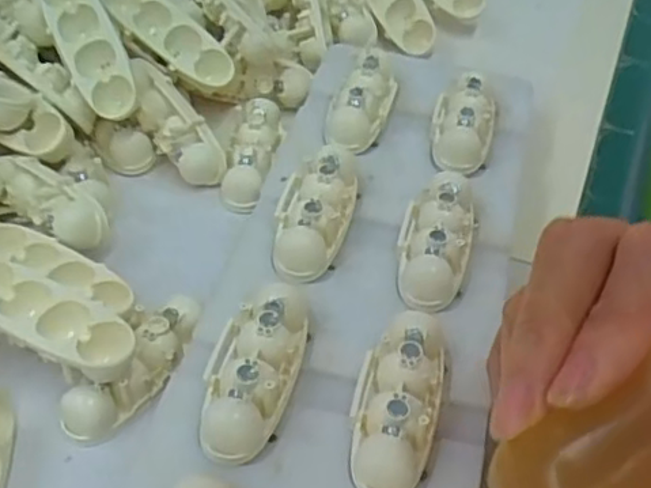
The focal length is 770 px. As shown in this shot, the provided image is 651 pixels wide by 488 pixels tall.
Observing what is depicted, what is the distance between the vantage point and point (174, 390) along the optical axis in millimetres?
242

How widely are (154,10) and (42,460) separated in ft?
0.638

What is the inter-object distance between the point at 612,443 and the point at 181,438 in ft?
0.421

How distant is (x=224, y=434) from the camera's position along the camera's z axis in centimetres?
21.9

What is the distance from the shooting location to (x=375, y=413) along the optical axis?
224 millimetres

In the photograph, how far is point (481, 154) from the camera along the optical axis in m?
0.319

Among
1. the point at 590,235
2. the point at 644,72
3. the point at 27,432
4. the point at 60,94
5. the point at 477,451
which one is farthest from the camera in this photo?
the point at 644,72

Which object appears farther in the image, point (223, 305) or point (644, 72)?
point (644, 72)

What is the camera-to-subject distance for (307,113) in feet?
1.132

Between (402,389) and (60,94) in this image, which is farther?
(60,94)

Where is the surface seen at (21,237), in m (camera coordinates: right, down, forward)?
(-0.110, -0.002, 0.285)

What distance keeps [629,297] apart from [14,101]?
23.6cm

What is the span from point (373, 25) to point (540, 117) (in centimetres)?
10.1

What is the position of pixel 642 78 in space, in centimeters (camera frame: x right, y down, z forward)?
(17.0, -8.8, 41.8)

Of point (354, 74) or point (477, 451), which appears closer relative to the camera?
point (477, 451)

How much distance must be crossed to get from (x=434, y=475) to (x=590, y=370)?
0.078 meters

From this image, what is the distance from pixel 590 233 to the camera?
182 mm

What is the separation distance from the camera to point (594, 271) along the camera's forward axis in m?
0.175

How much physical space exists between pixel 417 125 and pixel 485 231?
69mm

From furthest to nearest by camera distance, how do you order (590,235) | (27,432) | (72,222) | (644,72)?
(644,72) → (72,222) → (27,432) → (590,235)

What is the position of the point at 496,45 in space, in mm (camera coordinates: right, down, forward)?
(91, -104, 416)

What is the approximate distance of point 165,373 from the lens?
0.260 meters

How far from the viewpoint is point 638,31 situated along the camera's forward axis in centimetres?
44.0
